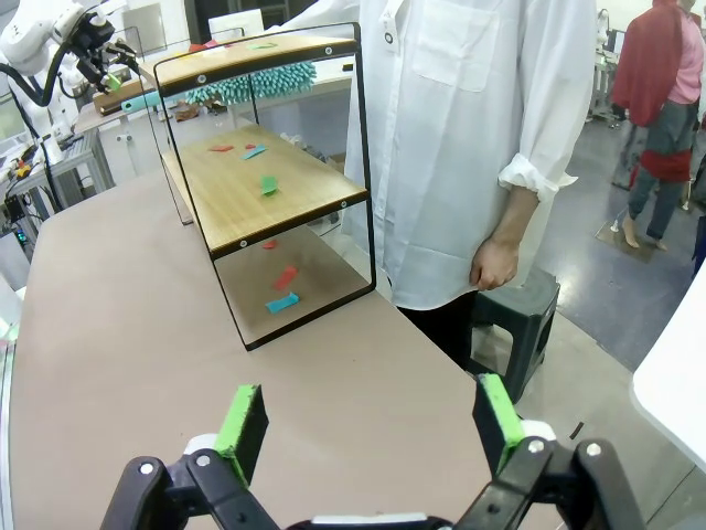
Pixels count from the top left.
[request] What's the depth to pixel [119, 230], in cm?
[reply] The camera is 79.0cm from pixel [119, 230].
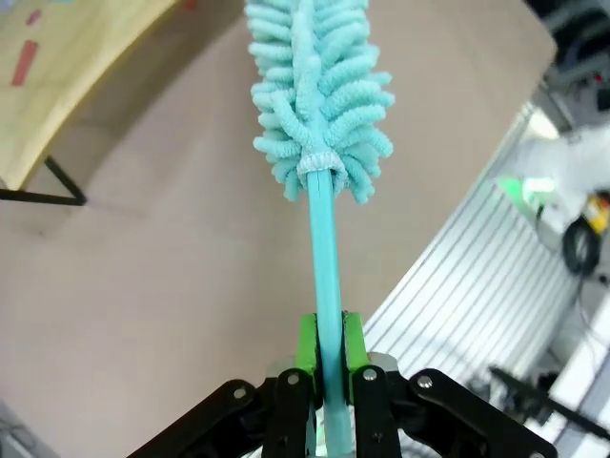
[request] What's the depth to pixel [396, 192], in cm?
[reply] The camera is 45.8cm from pixel [396, 192].
